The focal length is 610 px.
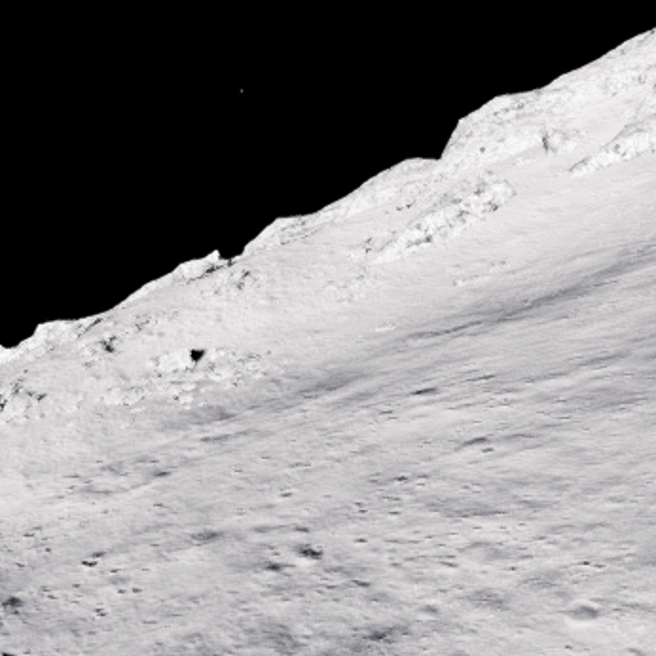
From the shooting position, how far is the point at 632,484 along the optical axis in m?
13.9

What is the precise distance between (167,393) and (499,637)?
28466 millimetres

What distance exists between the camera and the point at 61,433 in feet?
112

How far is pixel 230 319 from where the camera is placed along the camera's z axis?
149 feet

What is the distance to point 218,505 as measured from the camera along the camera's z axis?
1948 centimetres

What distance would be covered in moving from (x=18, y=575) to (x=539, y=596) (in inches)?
660

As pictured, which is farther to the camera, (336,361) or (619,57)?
(619,57)

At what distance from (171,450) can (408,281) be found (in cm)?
2255

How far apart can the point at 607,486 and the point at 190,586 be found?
1027 centimetres

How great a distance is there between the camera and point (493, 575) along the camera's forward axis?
12.4 m

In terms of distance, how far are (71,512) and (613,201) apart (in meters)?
38.9

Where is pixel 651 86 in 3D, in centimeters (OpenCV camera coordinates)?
(2678, -1995, 5875)

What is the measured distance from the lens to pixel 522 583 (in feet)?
39.3

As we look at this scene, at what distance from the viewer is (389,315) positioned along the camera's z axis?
3973cm

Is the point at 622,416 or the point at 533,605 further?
the point at 622,416

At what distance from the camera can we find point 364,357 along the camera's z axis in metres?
33.1

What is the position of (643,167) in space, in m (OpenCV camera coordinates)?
(21.27, -10.60, 46.99)

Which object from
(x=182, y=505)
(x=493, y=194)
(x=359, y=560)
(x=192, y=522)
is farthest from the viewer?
(x=493, y=194)

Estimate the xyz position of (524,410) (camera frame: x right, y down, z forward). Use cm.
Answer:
(573, 261, 1902)

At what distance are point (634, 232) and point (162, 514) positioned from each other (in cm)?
3138

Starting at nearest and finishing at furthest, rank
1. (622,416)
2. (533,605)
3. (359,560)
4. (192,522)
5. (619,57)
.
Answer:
(533,605) < (359,560) < (622,416) < (192,522) < (619,57)

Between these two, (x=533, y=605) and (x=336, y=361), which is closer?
(x=533, y=605)

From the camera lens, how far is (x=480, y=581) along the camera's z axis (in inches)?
487
